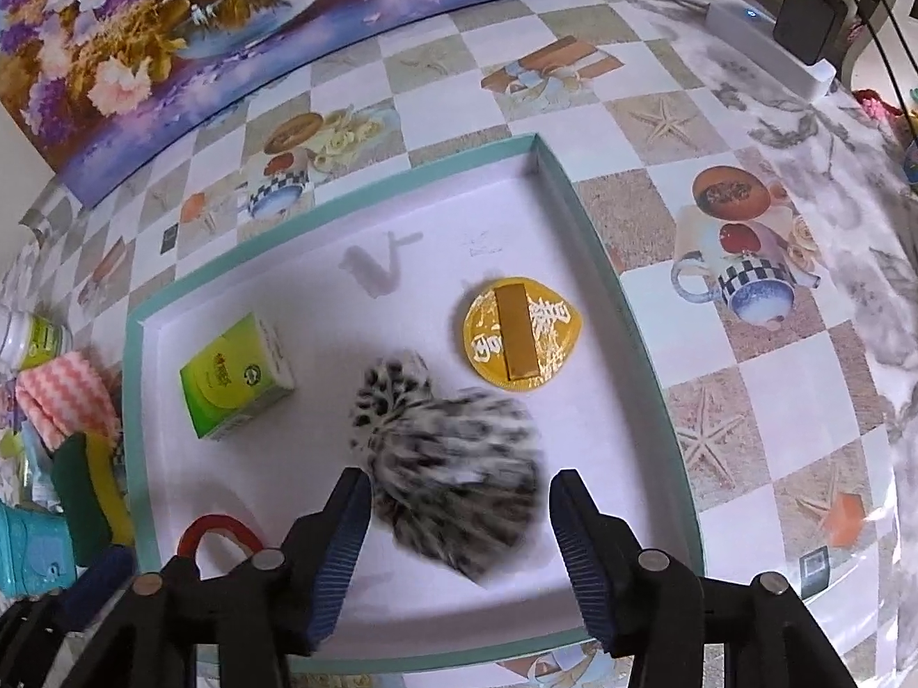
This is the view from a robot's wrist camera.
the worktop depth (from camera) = 17.1 centimeters
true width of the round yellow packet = 5.0 centimeters
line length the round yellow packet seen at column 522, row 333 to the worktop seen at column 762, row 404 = 12.7 centimeters
